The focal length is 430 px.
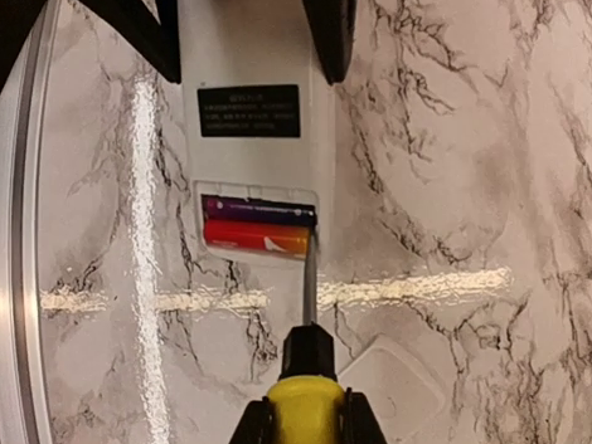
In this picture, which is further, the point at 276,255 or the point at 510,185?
the point at 510,185

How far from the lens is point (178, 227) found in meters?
0.20

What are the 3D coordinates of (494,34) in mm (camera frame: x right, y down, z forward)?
(116, -107, 218)

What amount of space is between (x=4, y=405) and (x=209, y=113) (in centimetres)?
19.9

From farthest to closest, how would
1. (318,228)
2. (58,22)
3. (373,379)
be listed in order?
(58,22) → (373,379) → (318,228)

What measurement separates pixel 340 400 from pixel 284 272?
0.11 m

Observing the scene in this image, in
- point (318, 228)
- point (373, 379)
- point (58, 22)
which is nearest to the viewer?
point (318, 228)

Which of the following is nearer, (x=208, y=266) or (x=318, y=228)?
(x=318, y=228)

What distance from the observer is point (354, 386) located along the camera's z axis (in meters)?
0.19

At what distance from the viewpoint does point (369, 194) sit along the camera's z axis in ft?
0.68

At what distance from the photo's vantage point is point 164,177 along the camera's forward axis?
0.21 m

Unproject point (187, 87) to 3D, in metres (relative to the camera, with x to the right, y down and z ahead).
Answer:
(-0.037, -0.046, 0.141)

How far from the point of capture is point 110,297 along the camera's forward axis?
0.20 metres

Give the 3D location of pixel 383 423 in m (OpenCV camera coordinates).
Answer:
(0.042, 0.097, 0.191)

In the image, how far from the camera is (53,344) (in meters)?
0.20

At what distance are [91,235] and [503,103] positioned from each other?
8.95 inches

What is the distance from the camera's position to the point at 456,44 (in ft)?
0.71

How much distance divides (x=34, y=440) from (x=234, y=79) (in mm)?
214

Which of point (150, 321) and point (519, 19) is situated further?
point (519, 19)

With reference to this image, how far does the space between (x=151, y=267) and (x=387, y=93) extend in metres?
0.15

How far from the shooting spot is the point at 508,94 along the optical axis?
8.40 inches

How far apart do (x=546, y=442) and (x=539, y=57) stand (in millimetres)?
220

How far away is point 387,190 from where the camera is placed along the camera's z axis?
206 mm
